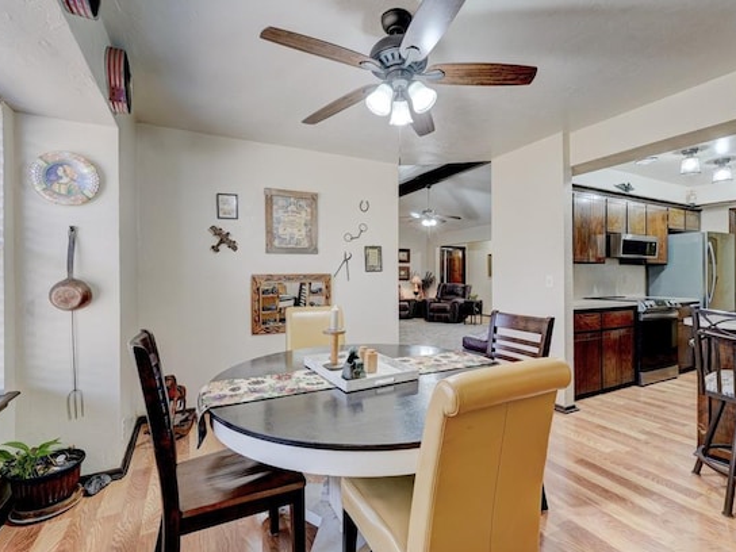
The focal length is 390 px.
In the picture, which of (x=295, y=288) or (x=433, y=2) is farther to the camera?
(x=295, y=288)

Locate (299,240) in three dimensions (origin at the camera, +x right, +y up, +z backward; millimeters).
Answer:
(-640, 343, -3793)

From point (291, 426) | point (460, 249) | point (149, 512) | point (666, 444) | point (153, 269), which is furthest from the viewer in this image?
point (460, 249)

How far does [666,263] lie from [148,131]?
5.95m

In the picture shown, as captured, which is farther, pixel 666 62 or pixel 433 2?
pixel 666 62

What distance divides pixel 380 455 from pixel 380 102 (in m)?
1.55

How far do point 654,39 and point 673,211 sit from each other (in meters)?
3.98

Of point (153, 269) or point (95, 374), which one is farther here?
point (153, 269)

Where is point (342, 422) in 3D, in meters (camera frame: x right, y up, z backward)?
(-0.07, -0.46, -1.23)

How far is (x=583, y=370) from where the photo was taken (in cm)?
353

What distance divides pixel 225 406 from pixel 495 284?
324cm

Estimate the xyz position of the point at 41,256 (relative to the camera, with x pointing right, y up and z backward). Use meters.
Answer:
(-1.77, 0.11, -2.25)

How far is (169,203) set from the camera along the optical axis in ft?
11.0

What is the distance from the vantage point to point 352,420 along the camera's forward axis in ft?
4.09

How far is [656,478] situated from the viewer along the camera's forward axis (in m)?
2.16

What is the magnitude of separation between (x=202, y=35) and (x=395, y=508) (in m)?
2.28

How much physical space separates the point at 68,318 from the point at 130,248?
757 millimetres

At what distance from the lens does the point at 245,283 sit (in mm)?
3588

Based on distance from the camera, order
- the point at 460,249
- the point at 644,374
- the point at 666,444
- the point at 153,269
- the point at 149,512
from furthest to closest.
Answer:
1. the point at 460,249
2. the point at 644,374
3. the point at 153,269
4. the point at 666,444
5. the point at 149,512

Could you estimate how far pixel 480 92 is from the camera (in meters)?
2.53

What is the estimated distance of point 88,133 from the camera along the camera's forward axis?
7.67ft

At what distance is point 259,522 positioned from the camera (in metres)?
1.92

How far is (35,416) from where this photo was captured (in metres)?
2.25
